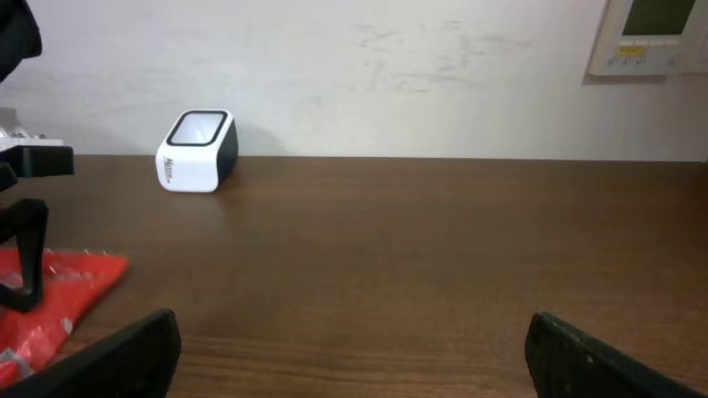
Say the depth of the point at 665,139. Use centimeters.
59.8 centimetres.

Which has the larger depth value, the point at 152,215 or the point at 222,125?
The point at 222,125.

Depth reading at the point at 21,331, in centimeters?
27.4 centimetres.

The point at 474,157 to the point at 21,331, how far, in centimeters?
61.4 centimetres.

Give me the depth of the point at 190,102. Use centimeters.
60.5 centimetres.

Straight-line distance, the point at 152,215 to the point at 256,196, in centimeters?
13.5 centimetres.

